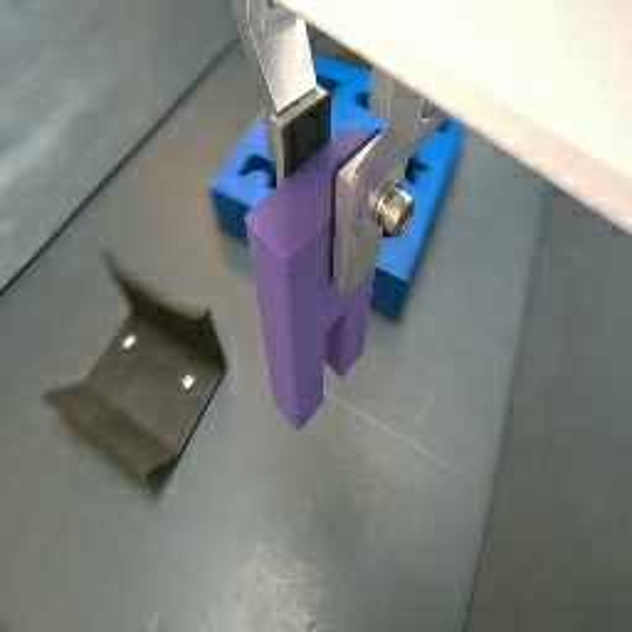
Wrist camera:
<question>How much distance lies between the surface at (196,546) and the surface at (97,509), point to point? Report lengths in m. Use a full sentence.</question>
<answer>The surface at (196,546) and the surface at (97,509) sit about 0.092 m from each other.</answer>
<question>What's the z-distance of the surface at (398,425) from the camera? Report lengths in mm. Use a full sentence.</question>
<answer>From the viewpoint of this photo, the surface at (398,425) is 347 mm away.</answer>
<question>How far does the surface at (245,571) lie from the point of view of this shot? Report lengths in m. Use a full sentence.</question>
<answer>From the lens, the surface at (245,571) is about 0.301 m away.</answer>
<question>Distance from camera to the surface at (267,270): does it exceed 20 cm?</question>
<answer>No</answer>
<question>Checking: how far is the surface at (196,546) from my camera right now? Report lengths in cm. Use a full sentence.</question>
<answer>The depth of the surface at (196,546) is 31.0 cm.</answer>
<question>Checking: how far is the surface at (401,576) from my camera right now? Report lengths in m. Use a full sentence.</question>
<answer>Measured from the camera, the surface at (401,576) is 0.295 m away.</answer>
